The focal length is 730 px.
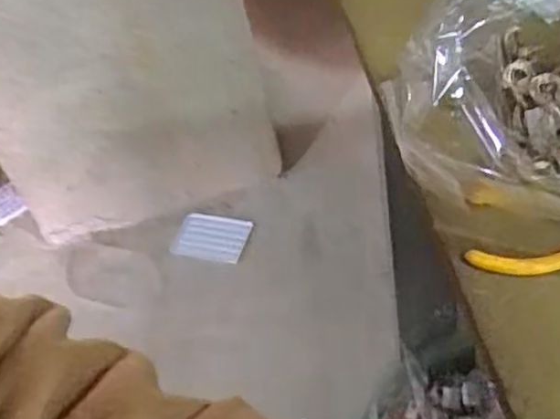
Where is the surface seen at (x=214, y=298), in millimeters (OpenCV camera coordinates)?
(-104, 142, 1217)

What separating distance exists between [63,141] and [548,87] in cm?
95.5

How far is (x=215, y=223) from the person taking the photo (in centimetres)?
130.8

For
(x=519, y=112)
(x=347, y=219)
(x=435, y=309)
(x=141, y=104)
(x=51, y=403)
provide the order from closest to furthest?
(x=51, y=403)
(x=519, y=112)
(x=435, y=309)
(x=141, y=104)
(x=347, y=219)

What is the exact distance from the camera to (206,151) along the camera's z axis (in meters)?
1.23

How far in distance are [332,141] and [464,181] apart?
1.07 m

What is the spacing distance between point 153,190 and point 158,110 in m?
0.23

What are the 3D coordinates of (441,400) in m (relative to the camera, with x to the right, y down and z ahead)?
(0.195, 0.229, 0.877)

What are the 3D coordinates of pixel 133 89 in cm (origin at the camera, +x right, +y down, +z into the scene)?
(-21.1, -17.6, 109.3)

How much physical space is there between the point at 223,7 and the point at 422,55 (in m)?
0.76

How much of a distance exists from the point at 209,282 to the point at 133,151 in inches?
10.08

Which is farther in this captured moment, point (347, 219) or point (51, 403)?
point (347, 219)

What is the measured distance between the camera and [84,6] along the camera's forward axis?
0.98m

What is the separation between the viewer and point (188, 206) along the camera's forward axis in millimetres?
1358

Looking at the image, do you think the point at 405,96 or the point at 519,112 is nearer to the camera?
the point at 405,96

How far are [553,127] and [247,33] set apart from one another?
0.78 metres

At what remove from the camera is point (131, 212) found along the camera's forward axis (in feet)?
4.50

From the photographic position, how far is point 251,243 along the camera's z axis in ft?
4.32

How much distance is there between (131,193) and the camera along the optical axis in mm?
1338

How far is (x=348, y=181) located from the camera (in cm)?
135.4

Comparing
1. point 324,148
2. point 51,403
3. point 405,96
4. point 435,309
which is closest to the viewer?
point 51,403

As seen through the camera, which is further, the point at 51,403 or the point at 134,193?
the point at 134,193

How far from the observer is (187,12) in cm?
104.6
